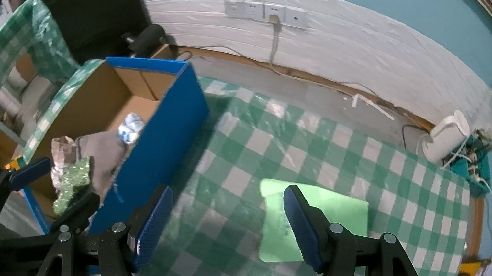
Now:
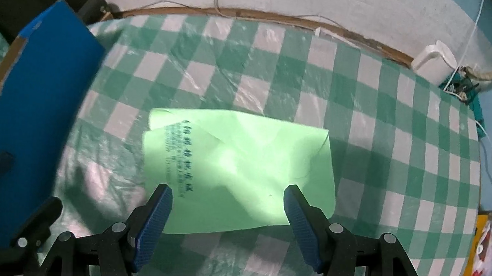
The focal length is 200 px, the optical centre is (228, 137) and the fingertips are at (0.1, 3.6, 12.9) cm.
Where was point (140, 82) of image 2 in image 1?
[252, 153]
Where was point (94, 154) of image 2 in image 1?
[211, 203]
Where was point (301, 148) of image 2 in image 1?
[352, 212]
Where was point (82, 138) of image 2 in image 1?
[200, 189]
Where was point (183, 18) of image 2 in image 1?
[285, 106]
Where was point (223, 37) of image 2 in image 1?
[313, 131]
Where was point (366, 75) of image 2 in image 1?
[395, 165]
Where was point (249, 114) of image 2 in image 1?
[326, 189]
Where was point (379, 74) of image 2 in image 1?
[403, 164]
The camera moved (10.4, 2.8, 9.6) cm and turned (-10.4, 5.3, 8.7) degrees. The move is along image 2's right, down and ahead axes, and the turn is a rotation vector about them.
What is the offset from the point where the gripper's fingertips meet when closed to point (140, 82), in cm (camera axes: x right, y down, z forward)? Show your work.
In image 1: (252, 153)
Lens distortion: too large to triangulate
Depth by eye ≈ 19.9 cm
Right of the camera ≈ -9.6 cm
Down from the camera ≈ -6.1 cm
Offset = (right, down, depth) − fingertips = (-9.6, -6.1, 19.9) − (0.1, 3.6, 12.9) = (-9.7, -9.7, 7.0) cm
Between the fingers? no
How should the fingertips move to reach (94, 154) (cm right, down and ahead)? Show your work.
In image 1: (211, 203)
Lens distortion: too large to triangulate
Depth by eye ≈ 17.5 cm
Right of the camera ≈ -14.0 cm
Down from the camera ≈ 1.8 cm
Offset = (right, down, depth) − fingertips = (-14.0, 1.8, 17.5) − (0.1, 3.6, 12.9) = (-14.1, -1.8, 4.6) cm
Between the fingers? no
